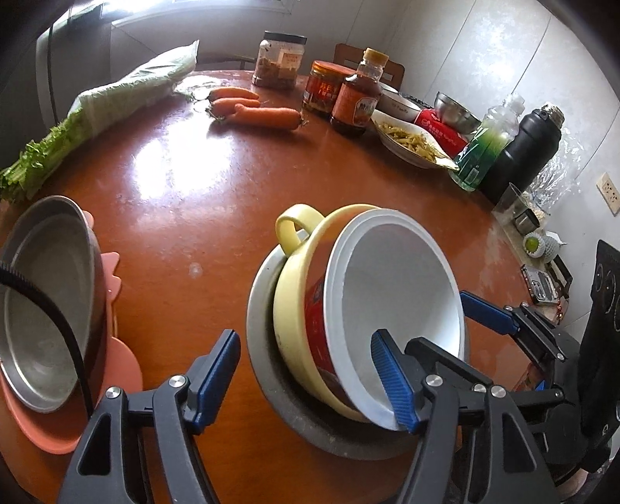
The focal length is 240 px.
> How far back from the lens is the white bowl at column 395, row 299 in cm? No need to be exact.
14
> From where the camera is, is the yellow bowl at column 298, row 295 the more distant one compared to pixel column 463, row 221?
no
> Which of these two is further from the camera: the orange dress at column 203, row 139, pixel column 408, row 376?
not visible
